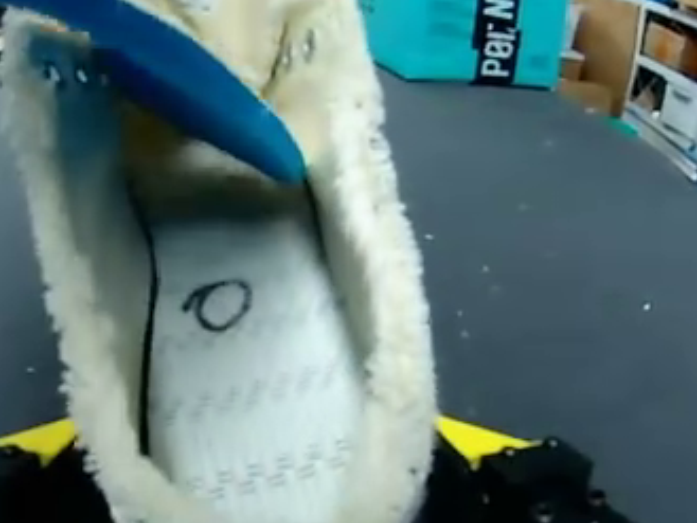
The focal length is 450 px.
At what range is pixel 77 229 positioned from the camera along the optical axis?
0.084m

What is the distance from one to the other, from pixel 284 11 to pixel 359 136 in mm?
59

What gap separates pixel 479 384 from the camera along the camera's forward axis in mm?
138

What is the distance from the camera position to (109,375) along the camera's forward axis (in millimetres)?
72

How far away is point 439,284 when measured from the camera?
17.6 centimetres

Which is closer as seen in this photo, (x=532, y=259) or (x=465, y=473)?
(x=465, y=473)

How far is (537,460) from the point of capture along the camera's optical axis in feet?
0.239

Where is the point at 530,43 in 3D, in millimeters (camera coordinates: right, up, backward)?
(222, 243, -440)

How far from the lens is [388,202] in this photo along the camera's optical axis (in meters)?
0.097

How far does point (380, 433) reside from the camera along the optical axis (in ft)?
0.239

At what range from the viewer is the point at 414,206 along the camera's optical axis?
22.2 cm

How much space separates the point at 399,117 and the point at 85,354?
30.3cm

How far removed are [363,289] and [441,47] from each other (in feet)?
1.314

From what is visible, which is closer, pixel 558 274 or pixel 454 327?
pixel 454 327

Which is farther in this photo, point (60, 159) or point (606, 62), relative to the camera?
point (606, 62)

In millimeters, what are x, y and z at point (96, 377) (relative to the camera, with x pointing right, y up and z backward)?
(-45, -22, -70)

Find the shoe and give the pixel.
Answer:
[248,325]

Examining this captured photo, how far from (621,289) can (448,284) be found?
0.093 meters
